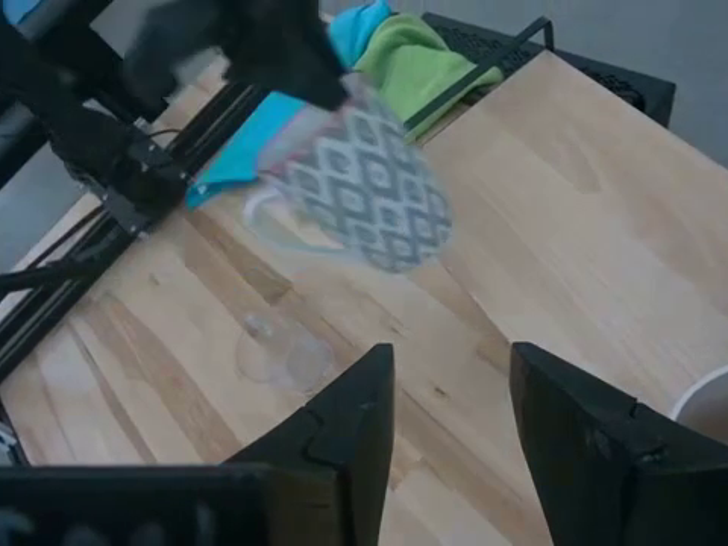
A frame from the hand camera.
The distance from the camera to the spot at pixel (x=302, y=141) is 9.5 in.
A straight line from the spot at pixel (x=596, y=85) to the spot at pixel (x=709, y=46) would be 58.9 in long.
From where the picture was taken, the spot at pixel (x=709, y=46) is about 57.4 in away.
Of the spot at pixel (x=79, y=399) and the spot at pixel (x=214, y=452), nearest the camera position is the spot at pixel (x=214, y=452).
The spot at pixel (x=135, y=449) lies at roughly 24.4 in from the camera.
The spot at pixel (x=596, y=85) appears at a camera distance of 15.5 in.
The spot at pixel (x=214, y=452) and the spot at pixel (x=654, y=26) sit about 72.2 in from each other.
